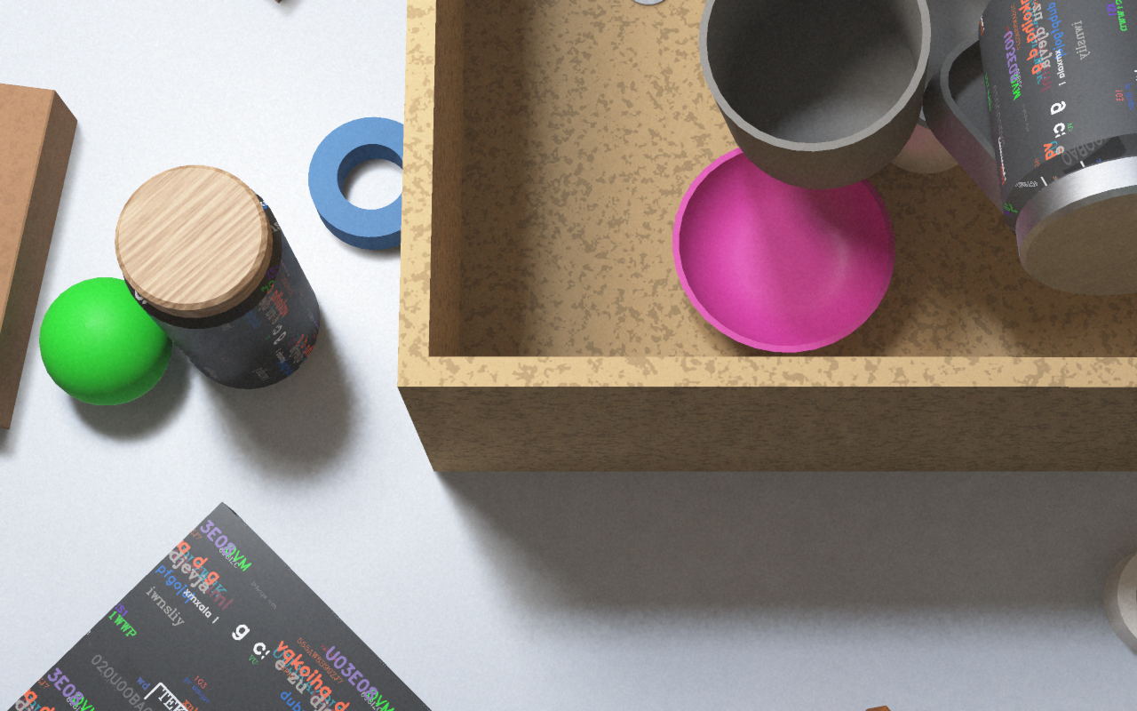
camera proximity the bowl at 781,256 vs the jar at 218,275: The jar
farther from viewpoint the ball at 102,343 vs the point at 937,379: The ball at 102,343
measured depth of the point at 629,258: 76cm
the point at 530,539 distance to camera: 73cm
